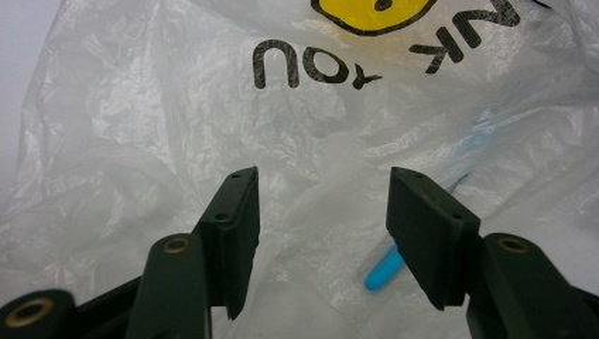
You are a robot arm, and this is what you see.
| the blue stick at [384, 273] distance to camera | 15.0cm |
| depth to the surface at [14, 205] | 15.9cm |
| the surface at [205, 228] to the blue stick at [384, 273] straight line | 10.8cm |
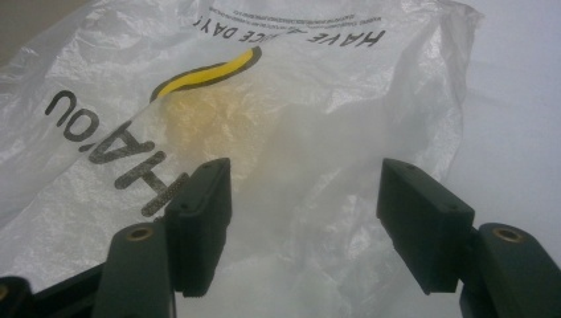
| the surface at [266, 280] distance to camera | 15.5cm |
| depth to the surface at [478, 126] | 20.8cm |
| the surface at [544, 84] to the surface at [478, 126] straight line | 8.0cm |
